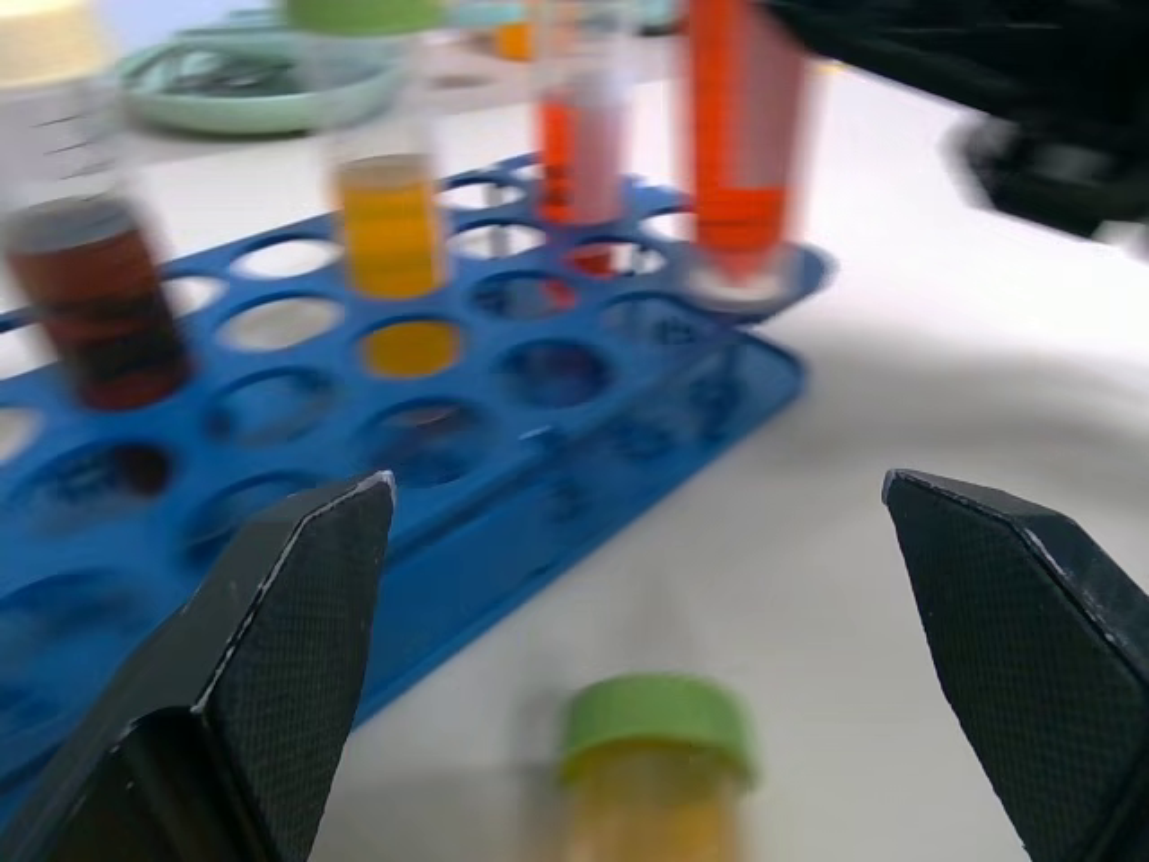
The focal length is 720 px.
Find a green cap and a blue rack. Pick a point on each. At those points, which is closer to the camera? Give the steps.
Green cap: at (636, 708), depth ≈ 11.5 cm
Blue rack: at (577, 412), depth ≈ 15.1 cm
Comparison: 11.5 < 15.1
Closer: green cap
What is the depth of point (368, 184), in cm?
17.1
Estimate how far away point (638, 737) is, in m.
0.113
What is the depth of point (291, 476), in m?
0.139
